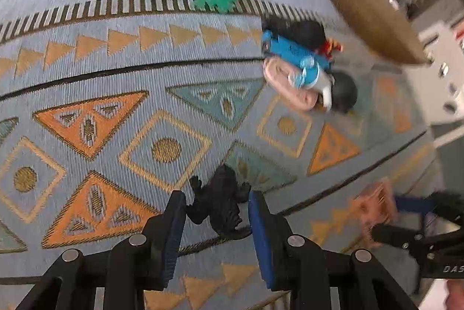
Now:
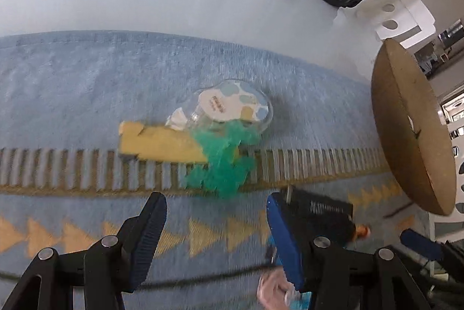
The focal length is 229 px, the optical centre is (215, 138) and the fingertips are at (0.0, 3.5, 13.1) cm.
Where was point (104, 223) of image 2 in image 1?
[140, 28]
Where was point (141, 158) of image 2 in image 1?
out of view
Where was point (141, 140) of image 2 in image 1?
out of view
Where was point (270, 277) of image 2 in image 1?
[270, 60]
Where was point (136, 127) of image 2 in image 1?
out of view
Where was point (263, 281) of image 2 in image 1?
[266, 63]
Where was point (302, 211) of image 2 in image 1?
[280, 26]
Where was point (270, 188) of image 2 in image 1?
[253, 15]
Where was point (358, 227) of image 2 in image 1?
[330, 38]
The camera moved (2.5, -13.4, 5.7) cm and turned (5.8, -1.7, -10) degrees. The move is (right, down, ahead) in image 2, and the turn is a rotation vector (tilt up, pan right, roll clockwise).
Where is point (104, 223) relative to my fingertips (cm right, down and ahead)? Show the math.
Same point in image 1: (140, 28)
Lens distortion: too large to triangulate
Depth ≈ 11.8 cm
Right of the camera ≈ -6.6 cm
Down from the camera ≈ 5.0 cm
Offset = (right, down, depth) - fingertips = (-6.6, 5.0, 11.8) - (0.0, 3.5, 13.1) = (-6.6, 1.5, -1.3) cm
Would closing now pinch that exact spot? no
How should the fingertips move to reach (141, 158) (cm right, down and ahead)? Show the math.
Same point in image 1: out of view, so can't triangulate
Depth ≈ 13.3 cm
Right of the camera ≈ -4.5 cm
Down from the camera ≈ 1.2 cm
Offset = (right, down, depth) - fingertips = (-4.5, 1.2, 13.3) - (0.0, 3.5, 13.1) = (-4.5, -2.3, 0.2) cm
Would closing now pinch that exact spot? no
